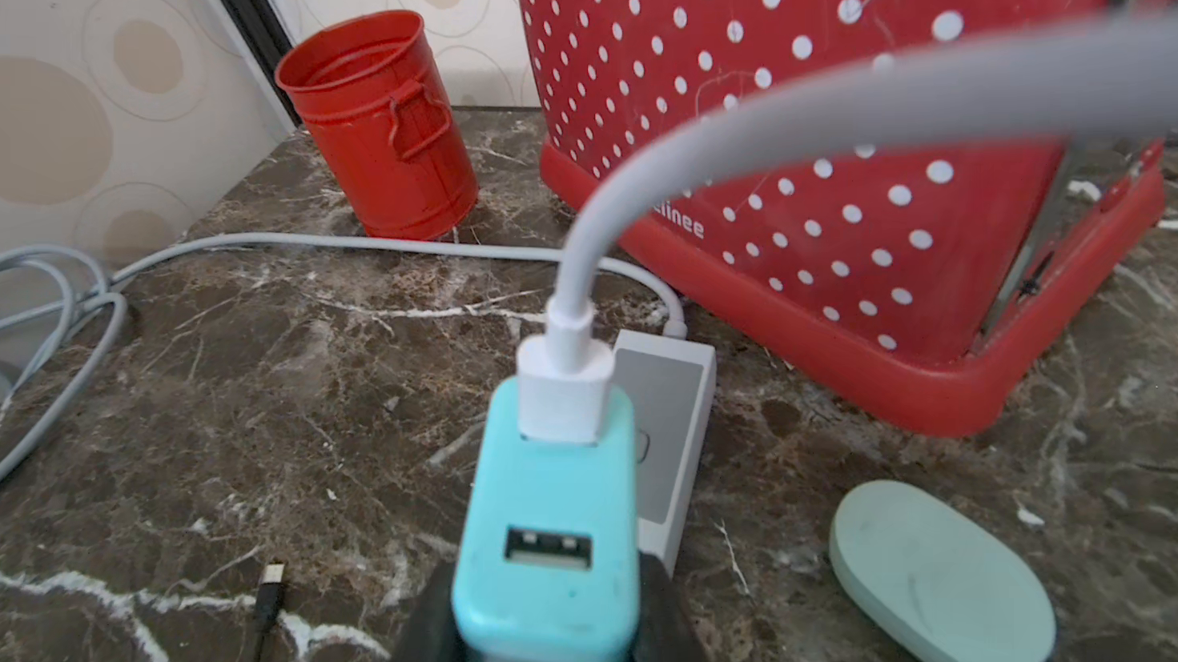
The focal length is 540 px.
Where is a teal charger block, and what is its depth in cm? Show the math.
Pixel: (549, 552)
Endpoints: (461, 543), (638, 559)
Apparent size = sqrt((638 - 461)^2 + (559 - 543)^2) = 178 px
True size: about 2.5 cm
Distance from the camera = focal length * true size / apparent size = 540 * 2.5 / 178 = 7.6 cm
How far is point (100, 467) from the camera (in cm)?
30.8
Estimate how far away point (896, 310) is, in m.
0.188
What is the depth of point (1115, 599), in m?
0.173
